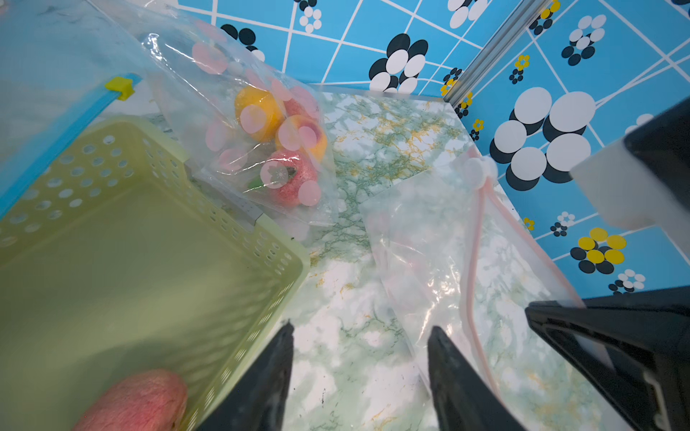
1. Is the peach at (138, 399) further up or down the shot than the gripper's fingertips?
Down.
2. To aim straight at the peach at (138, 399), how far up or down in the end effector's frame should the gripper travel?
Down 9.6 centimeters.
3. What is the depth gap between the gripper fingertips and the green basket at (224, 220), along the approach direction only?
15.8 centimeters.
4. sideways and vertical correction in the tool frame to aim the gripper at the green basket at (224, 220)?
Left 14.0 centimeters; down 4.3 centimeters.
